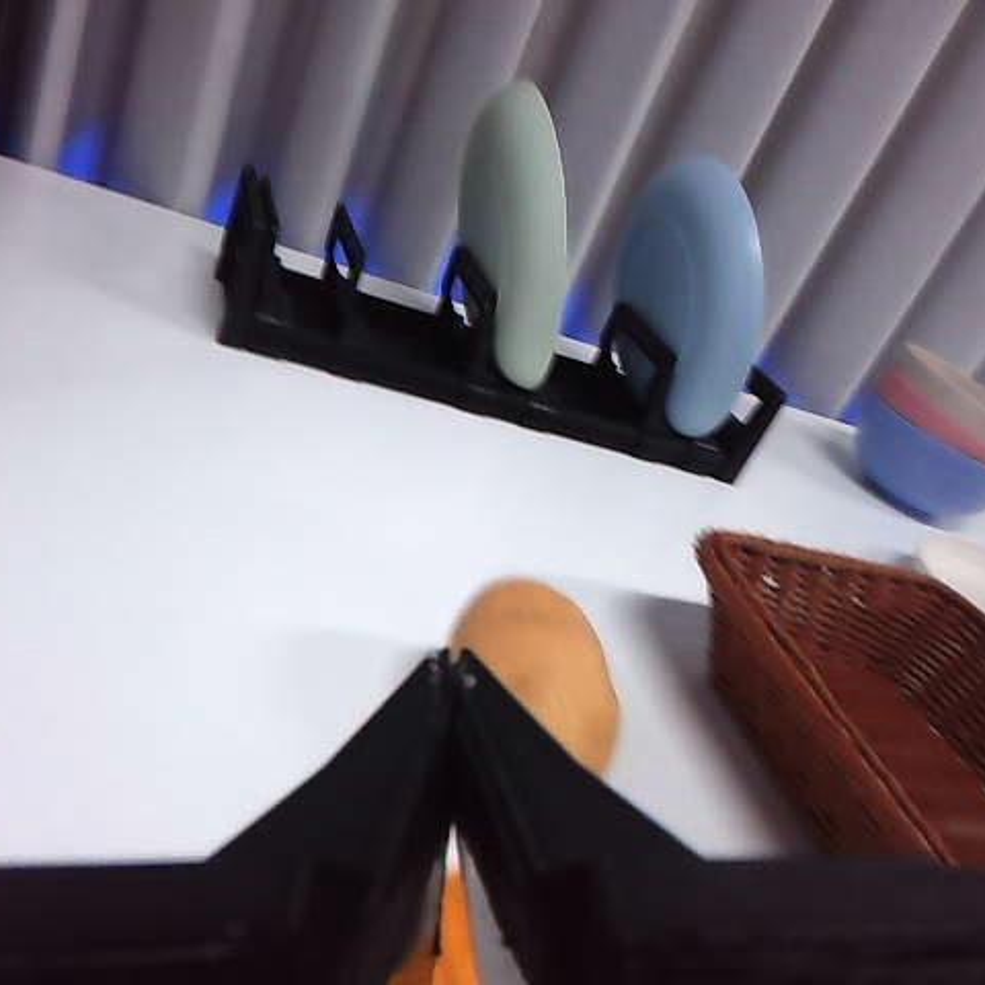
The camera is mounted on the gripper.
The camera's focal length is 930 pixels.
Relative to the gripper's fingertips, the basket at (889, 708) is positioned 0.229 m right, 0.204 m down and 0.303 m forward.
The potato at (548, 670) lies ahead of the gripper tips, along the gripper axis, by 0.155 m.
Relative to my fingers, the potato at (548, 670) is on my right.
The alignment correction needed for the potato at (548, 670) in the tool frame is 0.033 m right and 0.092 m down.
